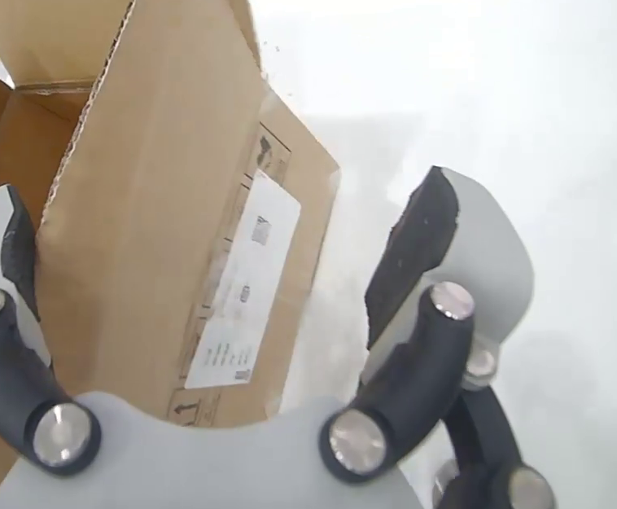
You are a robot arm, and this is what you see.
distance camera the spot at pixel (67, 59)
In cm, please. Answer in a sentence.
The spot at pixel (67, 59) appears at a camera distance of 27.9 cm.
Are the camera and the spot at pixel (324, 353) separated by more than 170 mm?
yes
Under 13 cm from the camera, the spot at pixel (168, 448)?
yes
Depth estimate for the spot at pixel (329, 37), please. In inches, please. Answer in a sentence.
The distance between the lens and the spot at pixel (329, 37) is 15.0 in.
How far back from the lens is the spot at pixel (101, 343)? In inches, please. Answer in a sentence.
From the lens, the spot at pixel (101, 343) is about 5.2 in away.
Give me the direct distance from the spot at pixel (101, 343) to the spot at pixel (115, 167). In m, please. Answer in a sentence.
Taking depth into account, the spot at pixel (101, 343) and the spot at pixel (115, 167) are 0.062 m apart.
